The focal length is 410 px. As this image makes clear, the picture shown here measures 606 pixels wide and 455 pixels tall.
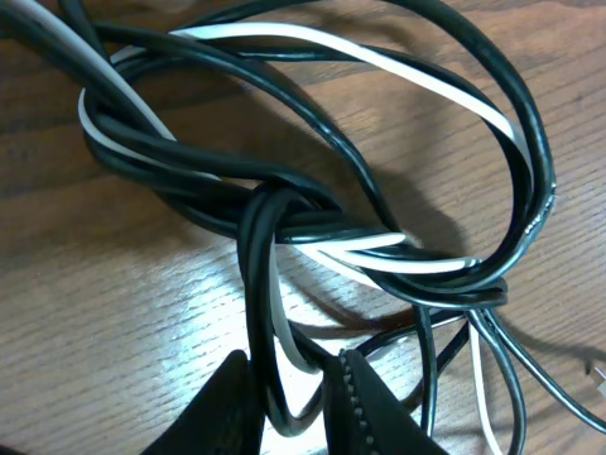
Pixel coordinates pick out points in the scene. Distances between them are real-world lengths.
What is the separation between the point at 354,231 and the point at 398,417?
0.048 metres

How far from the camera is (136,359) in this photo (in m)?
0.125

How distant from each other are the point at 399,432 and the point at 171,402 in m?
0.096

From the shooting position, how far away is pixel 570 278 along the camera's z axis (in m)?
0.178

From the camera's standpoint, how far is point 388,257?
4.31 inches

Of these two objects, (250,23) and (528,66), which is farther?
(528,66)

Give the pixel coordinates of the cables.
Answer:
(267, 215)

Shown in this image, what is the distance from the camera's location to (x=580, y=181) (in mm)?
166

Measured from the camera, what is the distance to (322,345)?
0.146 meters

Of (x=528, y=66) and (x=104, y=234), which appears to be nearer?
(x=104, y=234)

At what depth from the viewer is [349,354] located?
0.296 ft

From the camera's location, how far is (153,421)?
0.132m

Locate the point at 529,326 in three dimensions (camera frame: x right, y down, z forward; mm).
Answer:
(98, 43, 177)

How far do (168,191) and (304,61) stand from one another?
2.22 inches

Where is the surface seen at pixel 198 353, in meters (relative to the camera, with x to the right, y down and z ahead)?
(-0.034, 0.040, 0.131)

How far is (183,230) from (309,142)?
1.82 inches

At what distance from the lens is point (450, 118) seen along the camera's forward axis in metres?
0.139
